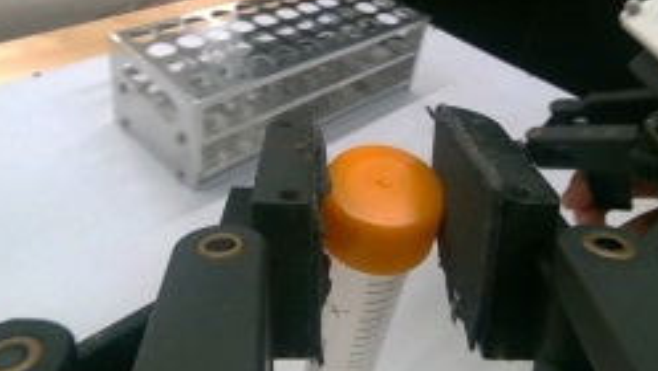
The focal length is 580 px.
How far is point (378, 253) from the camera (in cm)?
9.1
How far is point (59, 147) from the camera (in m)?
0.41
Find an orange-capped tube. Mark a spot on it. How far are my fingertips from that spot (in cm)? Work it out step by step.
Where the fingertips would meet: at (366, 186), depth ≈ 11.4 cm
Orange-capped tube: at (383, 208), depth ≈ 9.2 cm
Ahead = object depth - fingertip depth = 9.2 - 11.4 = -2.2 cm
Right of the fingertips ≈ 0.1 cm
Down from the fingertips ≈ 0.2 cm
Distance = √(ahead² + right² + down²) = √((-2.2)² + 0.1² + 0.2²) = 2.2 cm
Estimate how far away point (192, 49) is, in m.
0.39
